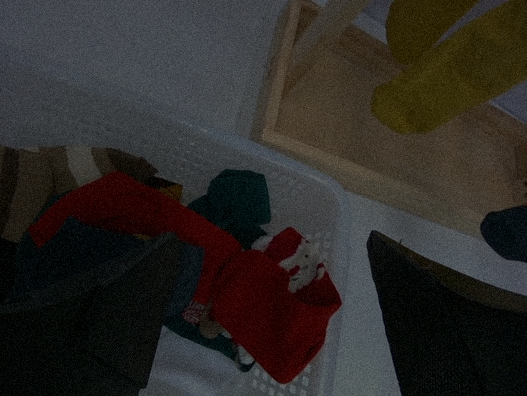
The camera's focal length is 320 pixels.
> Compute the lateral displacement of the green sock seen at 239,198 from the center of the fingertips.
left by 1.2 in
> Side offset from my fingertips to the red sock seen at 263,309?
left by 0.2 in
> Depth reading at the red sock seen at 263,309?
11.1 in
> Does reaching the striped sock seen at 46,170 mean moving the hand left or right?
left
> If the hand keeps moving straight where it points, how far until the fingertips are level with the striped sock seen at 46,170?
4.3 in
